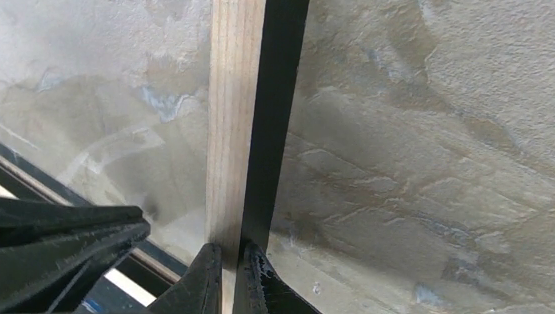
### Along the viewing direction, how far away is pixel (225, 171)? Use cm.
Around 12.4 cm

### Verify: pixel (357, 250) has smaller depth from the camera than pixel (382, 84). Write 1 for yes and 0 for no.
0

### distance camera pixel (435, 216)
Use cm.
Around 11.9 cm

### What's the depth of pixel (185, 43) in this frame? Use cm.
Around 13.6 cm

